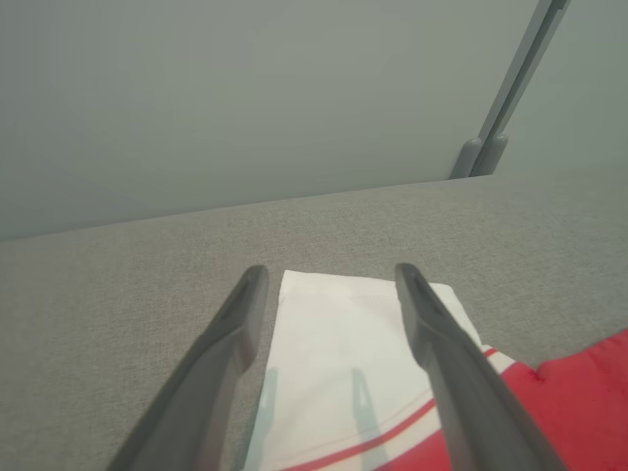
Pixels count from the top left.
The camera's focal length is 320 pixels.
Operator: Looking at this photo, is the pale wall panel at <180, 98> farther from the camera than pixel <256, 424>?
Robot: Yes.
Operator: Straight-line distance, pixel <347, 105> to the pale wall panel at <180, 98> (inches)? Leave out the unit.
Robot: 8.9
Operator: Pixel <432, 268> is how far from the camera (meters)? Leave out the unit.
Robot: 0.228
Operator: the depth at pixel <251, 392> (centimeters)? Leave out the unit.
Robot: 16.7
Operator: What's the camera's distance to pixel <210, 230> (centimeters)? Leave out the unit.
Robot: 25.3
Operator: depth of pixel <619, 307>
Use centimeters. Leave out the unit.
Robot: 21.1
